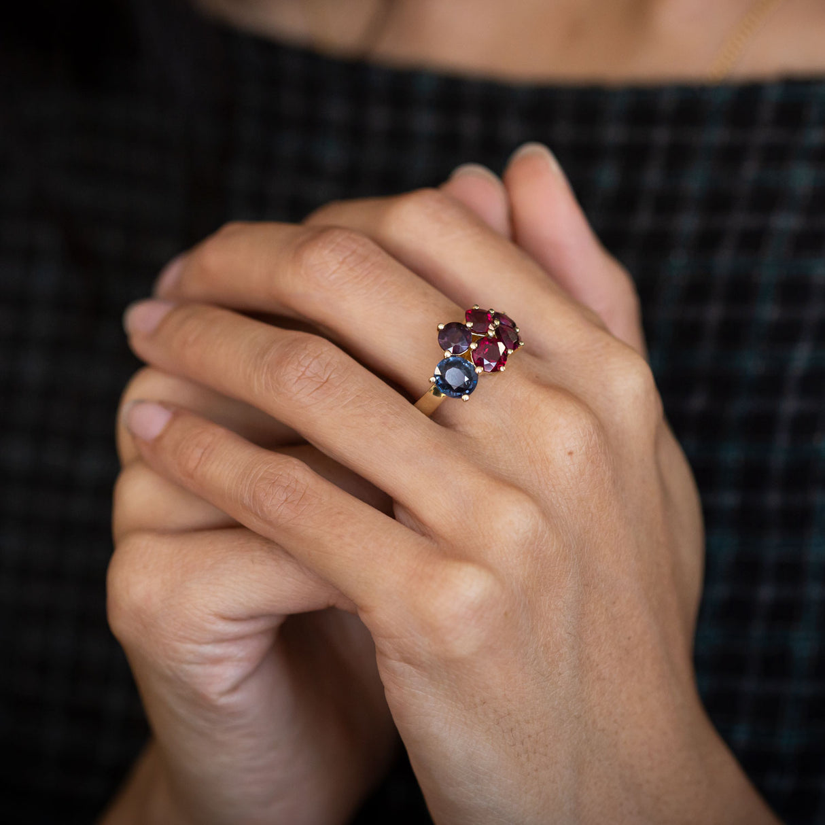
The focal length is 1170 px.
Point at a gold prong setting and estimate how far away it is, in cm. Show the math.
Pixel: (473, 350)
Edges: (432, 394), (505, 315)
Span in the image = √((505 − 432)² + (394 − 315)²) = 108 px
Physical span ≈ 1.9 cm
Distance = focal length × physical span ÷ span in the image = 1170 × 1.9 ÷ 108 = 20.6 cm
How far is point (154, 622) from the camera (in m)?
0.219
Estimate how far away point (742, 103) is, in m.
0.276
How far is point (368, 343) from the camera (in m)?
0.217
